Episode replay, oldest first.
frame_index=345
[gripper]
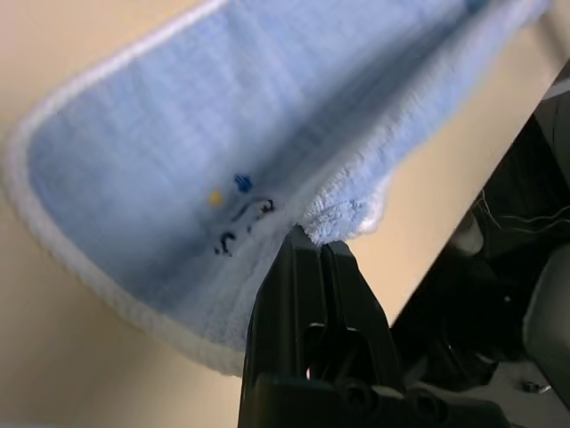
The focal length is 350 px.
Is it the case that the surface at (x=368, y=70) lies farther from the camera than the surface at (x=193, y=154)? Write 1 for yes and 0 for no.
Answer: 1
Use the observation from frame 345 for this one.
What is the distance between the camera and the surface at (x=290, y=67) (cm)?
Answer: Along the camera's viewing axis, the surface at (x=290, y=67) is 22 cm out.
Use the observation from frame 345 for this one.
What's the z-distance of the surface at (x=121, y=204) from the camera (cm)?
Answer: The distance from the camera to the surface at (x=121, y=204) is 17 cm.
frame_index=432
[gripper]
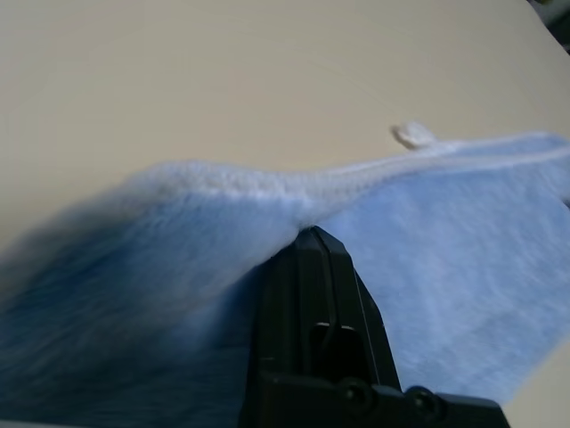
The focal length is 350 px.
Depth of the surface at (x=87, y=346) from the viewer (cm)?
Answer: The camera depth at the surface at (x=87, y=346) is 10 cm.
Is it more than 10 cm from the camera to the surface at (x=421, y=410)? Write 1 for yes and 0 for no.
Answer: 0
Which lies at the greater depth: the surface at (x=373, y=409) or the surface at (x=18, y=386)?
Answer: Of the pair the surface at (x=373, y=409) and the surface at (x=18, y=386), the one farther out is the surface at (x=18, y=386).
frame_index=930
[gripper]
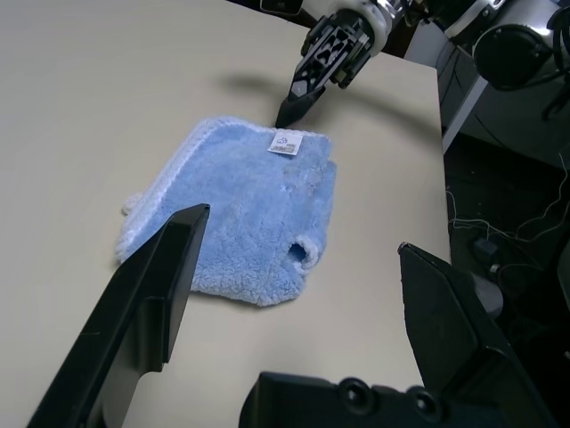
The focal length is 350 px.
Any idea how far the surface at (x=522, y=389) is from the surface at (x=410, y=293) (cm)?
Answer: Straight-line distance, the surface at (x=522, y=389) to the surface at (x=410, y=293): 4 cm.
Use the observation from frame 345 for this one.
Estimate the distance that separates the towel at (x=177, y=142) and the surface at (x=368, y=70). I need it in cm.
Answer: Going straight from the towel at (x=177, y=142) to the surface at (x=368, y=70) covers 14 cm.
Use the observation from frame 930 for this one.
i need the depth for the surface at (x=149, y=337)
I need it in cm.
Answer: The estimated depth of the surface at (x=149, y=337) from the camera is 8 cm.
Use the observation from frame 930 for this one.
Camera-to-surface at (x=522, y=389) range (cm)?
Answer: The distance from the camera to the surface at (x=522, y=389) comes out to 7 cm.
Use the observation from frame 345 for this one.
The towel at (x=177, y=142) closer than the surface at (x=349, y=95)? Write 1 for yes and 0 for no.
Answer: 1
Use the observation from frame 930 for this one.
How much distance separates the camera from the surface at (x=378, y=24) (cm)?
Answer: From where the picture was taken, the surface at (x=378, y=24) is about 32 cm away.
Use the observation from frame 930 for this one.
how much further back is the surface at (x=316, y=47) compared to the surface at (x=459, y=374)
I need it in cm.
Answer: Relative to the surface at (x=459, y=374), the surface at (x=316, y=47) is further back by 25 cm.
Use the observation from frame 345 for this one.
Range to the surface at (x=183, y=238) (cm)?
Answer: The camera is separated from the surface at (x=183, y=238) by 18 cm.
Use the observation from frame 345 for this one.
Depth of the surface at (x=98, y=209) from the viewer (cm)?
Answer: The surface at (x=98, y=209) is at a depth of 16 cm.
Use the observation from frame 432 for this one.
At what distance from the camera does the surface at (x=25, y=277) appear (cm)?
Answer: The distance between the lens and the surface at (x=25, y=277) is 10 cm.
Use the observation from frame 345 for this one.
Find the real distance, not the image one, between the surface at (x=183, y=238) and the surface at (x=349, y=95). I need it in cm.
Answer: The surface at (x=183, y=238) and the surface at (x=349, y=95) sit about 14 cm from each other.
